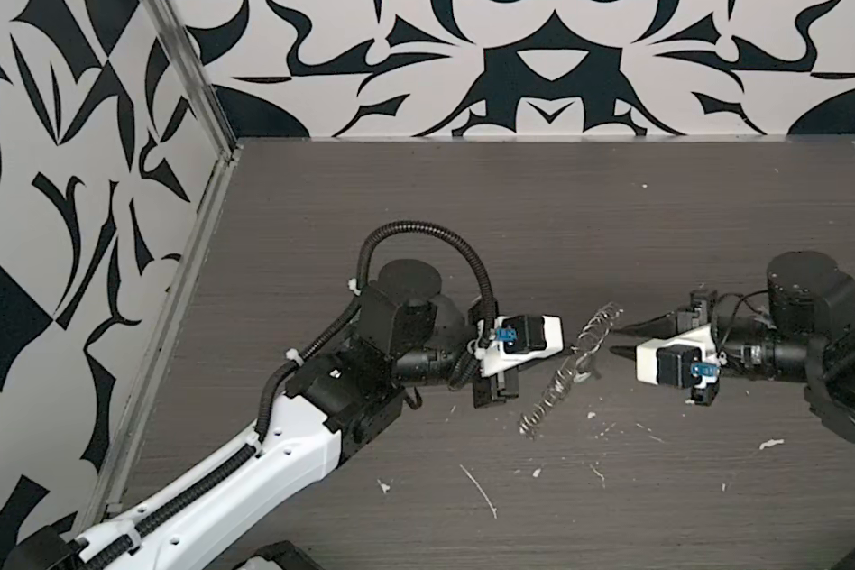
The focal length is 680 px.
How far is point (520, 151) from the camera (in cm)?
125.3
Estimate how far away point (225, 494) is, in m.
0.477
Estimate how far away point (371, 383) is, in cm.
58.7
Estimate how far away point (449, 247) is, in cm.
54.2
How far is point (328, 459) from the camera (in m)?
0.541
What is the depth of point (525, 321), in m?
0.587
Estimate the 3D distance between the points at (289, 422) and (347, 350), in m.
0.093
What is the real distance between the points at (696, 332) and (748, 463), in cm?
36.9
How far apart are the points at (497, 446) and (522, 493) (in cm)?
6.4
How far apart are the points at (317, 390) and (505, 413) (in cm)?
39.4
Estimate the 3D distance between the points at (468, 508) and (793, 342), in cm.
46.2
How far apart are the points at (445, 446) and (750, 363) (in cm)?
45.3
